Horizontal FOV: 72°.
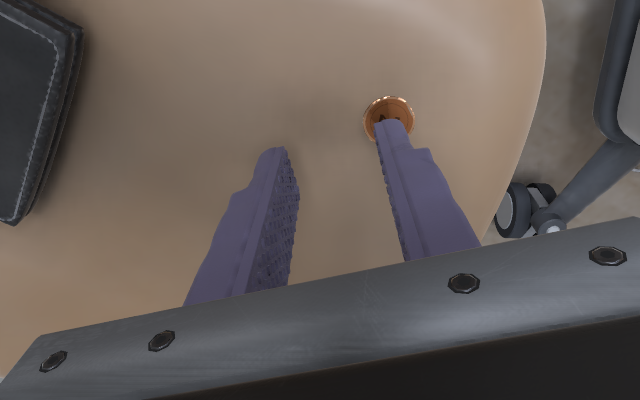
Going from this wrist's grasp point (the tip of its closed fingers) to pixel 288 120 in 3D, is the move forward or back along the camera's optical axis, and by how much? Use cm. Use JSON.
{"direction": "forward", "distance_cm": 2.5}

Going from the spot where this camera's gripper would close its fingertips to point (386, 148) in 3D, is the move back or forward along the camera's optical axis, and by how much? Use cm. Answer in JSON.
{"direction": "back", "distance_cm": 3.5}

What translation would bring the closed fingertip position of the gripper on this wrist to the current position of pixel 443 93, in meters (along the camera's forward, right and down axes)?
(0.013, 0.049, -0.031)

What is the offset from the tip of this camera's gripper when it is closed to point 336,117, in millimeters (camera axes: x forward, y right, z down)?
(23, 1, -22)

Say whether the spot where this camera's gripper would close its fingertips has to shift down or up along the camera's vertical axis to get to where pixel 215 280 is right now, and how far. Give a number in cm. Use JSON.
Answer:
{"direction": "down", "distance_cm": 3.6}

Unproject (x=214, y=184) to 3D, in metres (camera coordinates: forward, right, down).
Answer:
(0.232, -0.056, -0.008)

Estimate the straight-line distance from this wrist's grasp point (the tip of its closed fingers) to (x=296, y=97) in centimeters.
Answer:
4.0

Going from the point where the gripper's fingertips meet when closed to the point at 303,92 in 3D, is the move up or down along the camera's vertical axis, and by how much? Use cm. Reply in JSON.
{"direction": "up", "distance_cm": 3.3}

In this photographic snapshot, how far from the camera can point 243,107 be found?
20.7cm

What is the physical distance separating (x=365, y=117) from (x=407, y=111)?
0.019 metres

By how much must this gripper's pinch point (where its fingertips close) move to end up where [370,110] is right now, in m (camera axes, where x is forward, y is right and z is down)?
(0.019, 0.017, -0.025)

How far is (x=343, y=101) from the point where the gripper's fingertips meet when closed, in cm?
3.4

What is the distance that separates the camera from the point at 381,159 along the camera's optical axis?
5.84 inches

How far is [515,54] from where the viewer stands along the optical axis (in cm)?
19.3

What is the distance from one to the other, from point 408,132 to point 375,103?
0.022 meters

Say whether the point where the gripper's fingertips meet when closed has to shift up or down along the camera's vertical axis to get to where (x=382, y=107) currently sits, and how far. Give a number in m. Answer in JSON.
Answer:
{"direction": "up", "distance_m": 0.026}

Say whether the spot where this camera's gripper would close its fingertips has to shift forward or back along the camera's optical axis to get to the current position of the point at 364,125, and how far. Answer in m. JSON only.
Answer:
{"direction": "forward", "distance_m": 0.022}

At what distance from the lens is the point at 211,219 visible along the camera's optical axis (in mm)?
245

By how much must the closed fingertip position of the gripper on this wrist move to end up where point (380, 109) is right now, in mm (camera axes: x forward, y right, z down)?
(18, 22, -25)
